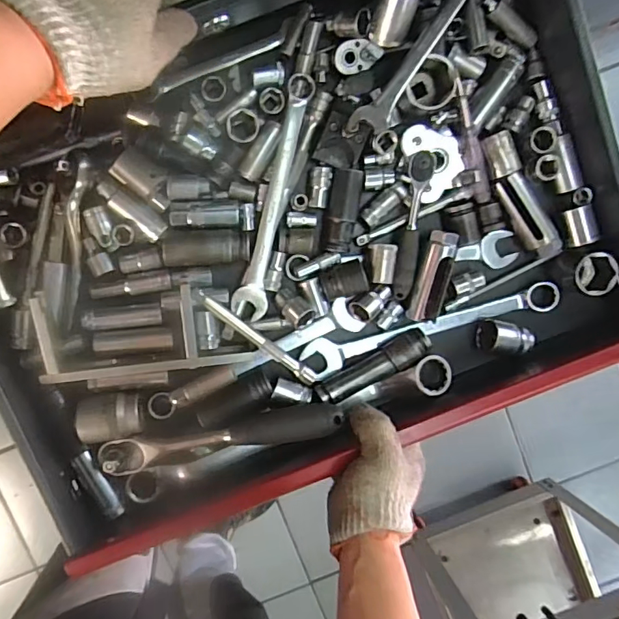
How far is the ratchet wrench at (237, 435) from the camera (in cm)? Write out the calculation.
Edge pixels: (97, 462), (343, 415)
Physical size across the line of sight ≈ 24.6 cm
Size in pixels = √((343 − 97)² + (462 − 415)²) = 250 px
Focal length ≈ 480 px
Distance from the camera = focal length × physical size / size in pixels = 480 × 24.6 / 250 = 47.2 cm
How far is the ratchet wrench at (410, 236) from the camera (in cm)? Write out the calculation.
Edge pixels: (424, 150), (396, 298)
Physical size across the line of sight ≈ 14.6 cm
Size in pixels = √((424 − 396)² + (298 − 150)²) = 151 px
Distance from the camera = focal length × physical size / size in pixels = 480 × 14.6 / 151 = 46.4 cm
